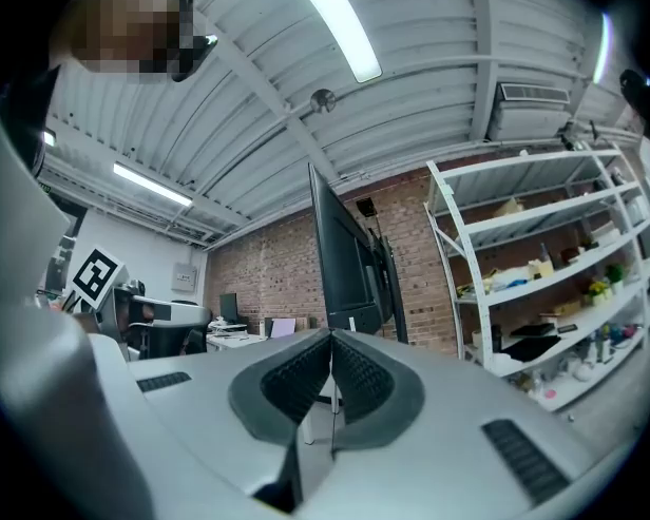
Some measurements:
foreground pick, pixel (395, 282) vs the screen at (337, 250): the screen at (337, 250)
